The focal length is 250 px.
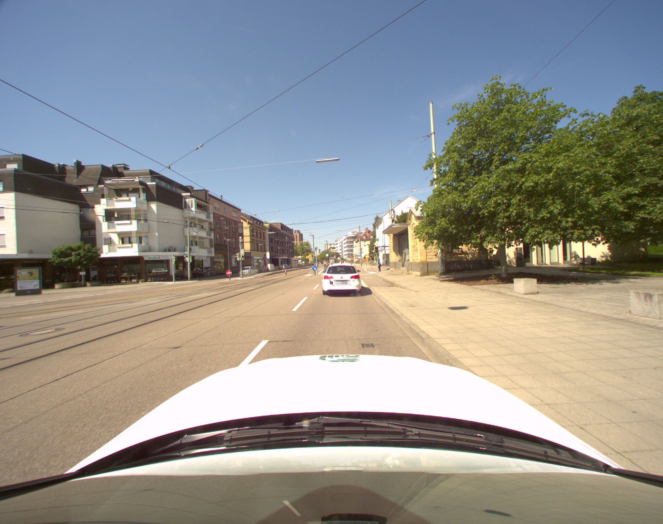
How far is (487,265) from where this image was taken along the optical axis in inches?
746

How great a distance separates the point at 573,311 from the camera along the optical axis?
5.79 m

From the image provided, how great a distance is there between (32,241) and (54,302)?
2125 cm

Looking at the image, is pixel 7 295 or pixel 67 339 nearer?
pixel 67 339

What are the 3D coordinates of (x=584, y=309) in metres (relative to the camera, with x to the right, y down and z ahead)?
(5.86, 1.16, 5.87)

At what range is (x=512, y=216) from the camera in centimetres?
1096

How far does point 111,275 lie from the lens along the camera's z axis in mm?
30998

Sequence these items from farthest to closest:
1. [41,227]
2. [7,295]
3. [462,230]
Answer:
1. [41,227]
2. [7,295]
3. [462,230]

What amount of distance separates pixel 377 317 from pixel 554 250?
21.1m

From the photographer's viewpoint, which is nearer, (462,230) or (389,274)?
(462,230)

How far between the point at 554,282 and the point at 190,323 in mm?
13967

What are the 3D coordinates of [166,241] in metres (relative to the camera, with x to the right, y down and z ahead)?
(-22.45, -2.48, 32.88)

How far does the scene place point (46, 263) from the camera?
101ft

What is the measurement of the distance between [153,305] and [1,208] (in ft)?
103

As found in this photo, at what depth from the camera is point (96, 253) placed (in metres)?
27.8

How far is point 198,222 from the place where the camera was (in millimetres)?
40441

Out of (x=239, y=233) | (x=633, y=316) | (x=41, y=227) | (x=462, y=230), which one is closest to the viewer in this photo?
(x=633, y=316)

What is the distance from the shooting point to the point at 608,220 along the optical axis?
12.7 metres

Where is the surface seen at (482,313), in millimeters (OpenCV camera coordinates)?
(3622, 1284, 6161)

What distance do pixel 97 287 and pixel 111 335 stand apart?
92.6 feet

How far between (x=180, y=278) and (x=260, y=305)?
3169cm

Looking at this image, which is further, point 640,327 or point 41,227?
point 41,227

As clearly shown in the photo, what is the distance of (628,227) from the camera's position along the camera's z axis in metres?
12.8
